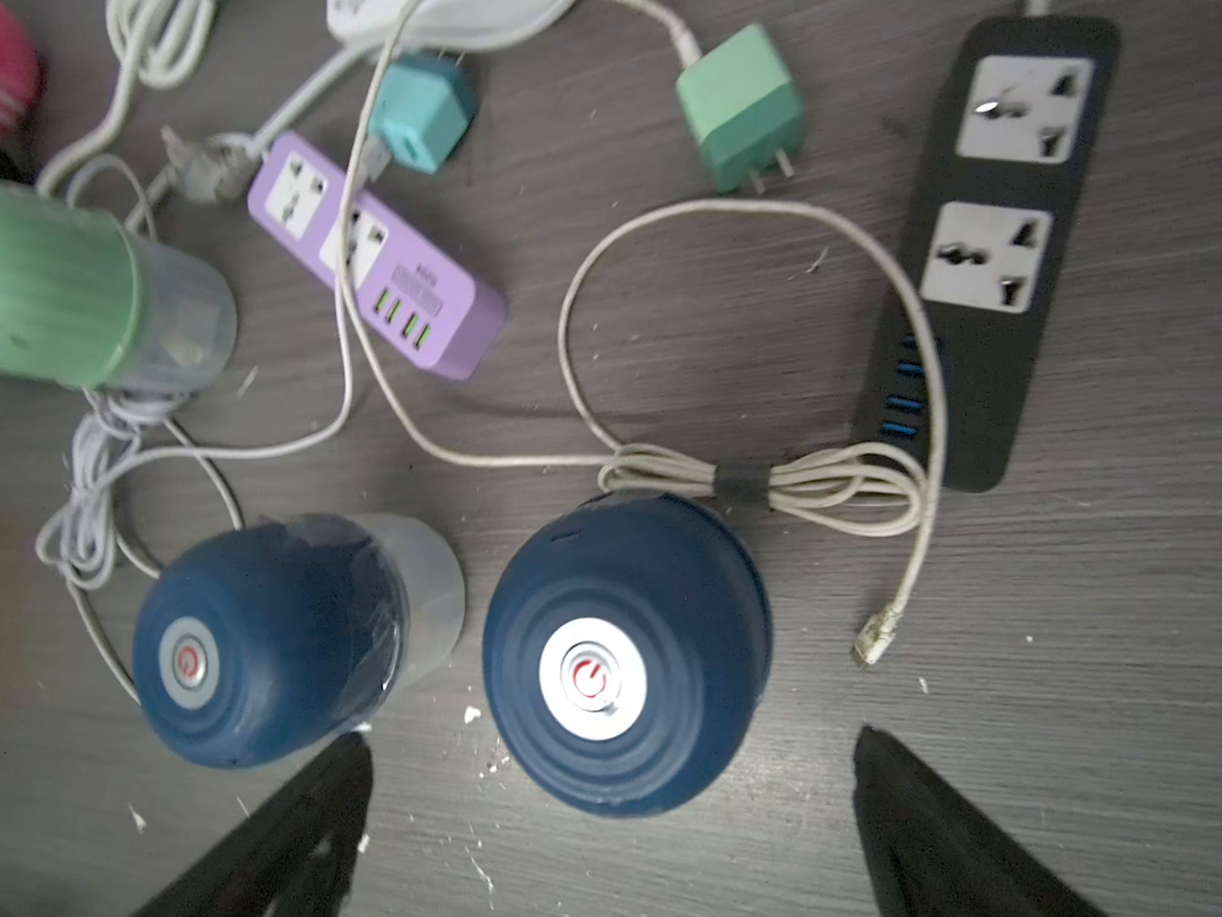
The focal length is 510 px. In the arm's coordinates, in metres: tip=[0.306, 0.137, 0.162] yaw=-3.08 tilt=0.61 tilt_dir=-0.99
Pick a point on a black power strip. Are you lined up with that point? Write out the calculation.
Black power strip: at (987, 253)
Spot straight below the gripper: (671, 685)
Offset right in the image ≈ 0.096 m
Offset up in the image ≈ 0.125 m
Image right, in the arm's axes = (cos(yaw), sin(yaw)) = (cos(-3.08), sin(-3.08)) = (-0.998, -0.062)
Image up, in the arm's axes = (-sin(yaw), cos(yaw)) = (0.062, -0.998)
Move = offset right × image right + offset up × image up = 0.096 × (-0.998, -0.062) + 0.125 × (0.062, -0.998) = (-0.088, -0.131) m
Goal = tip + move = (0.306, 0.137) + (-0.088, -0.131) = (0.218, 0.006) m
Distance to move = √((-0.088)² + (-0.131)²) = 0.158 m
Lined up (within 0.02 m)? 0.158 ≥ 0.02, so no
